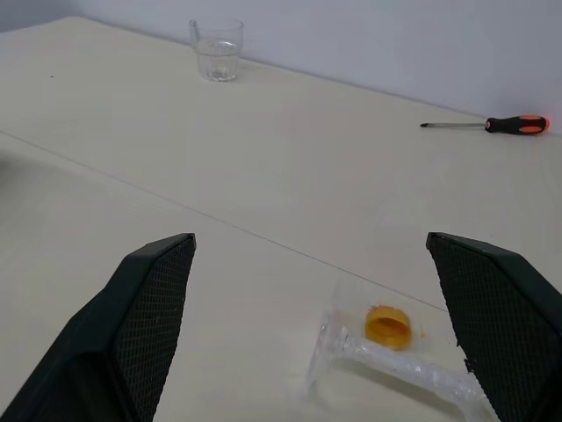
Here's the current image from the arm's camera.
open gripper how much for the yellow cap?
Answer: 3.4 cm
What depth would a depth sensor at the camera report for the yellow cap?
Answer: 24.4 cm
